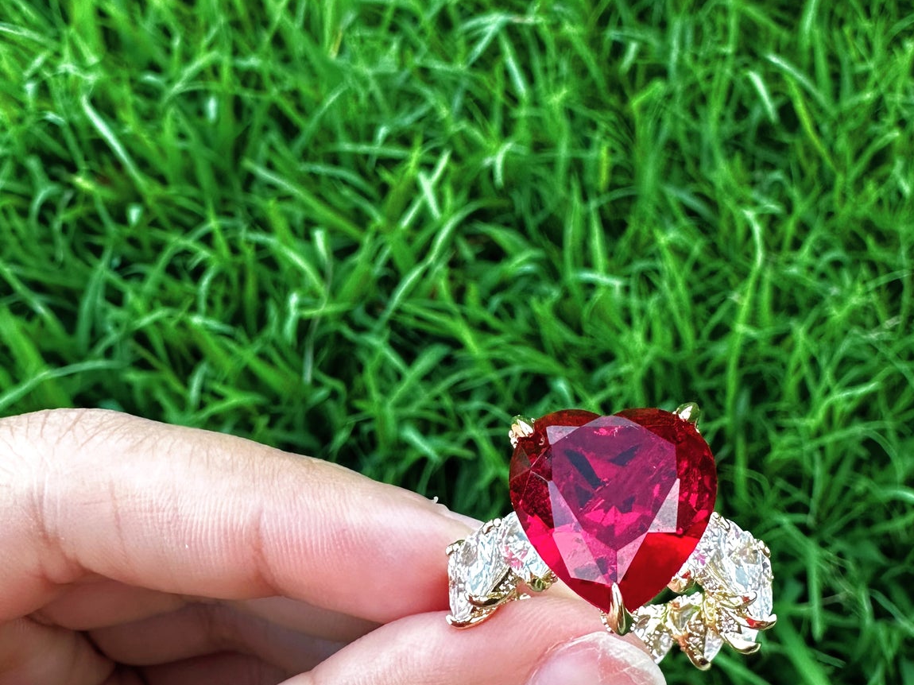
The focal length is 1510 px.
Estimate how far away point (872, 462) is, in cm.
14.6
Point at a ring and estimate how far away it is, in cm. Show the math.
Location: (619, 535)
Edge pixels: (512, 498), (772, 581)
Size in pixels = √((772 - 512)² + (581 - 498)²) = 273 px
Real size ≈ 1.9 cm
Distance = focal length × real size / size in pixels = 1510 × 1.9 / 273 = 10.5 cm
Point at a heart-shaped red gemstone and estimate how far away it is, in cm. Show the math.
Location: (613, 498)
Edge pixels: (510, 469), (705, 524)
Size in pixels = √((705 - 510)² + (524 - 469)²) = 203 px
Real size ≈ 1.4 cm
Distance = focal length × real size / size in pixels = 1510 × 1.4 / 203 = 10.4 cm
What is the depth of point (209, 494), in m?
0.124
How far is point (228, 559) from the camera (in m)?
0.126
